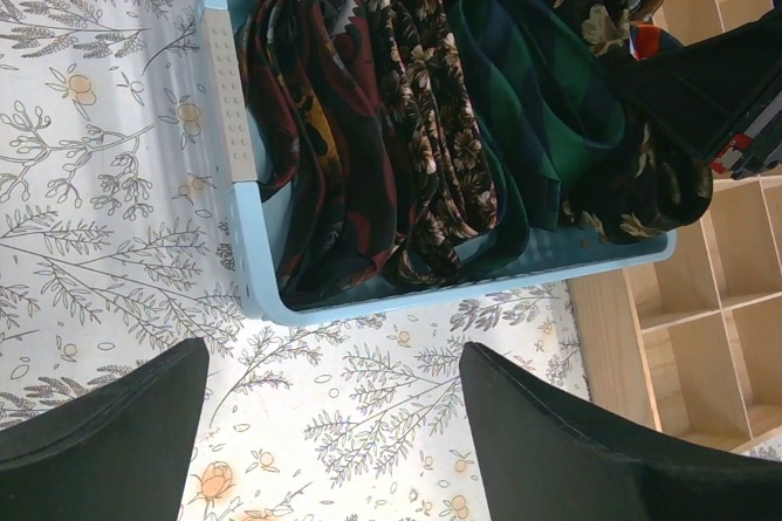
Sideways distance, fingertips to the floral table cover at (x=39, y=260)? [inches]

left by 5.9

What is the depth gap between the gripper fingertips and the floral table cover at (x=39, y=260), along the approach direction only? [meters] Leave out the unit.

0.089

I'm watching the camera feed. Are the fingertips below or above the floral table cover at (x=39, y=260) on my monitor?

below

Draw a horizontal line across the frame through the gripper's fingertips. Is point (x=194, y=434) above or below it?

below

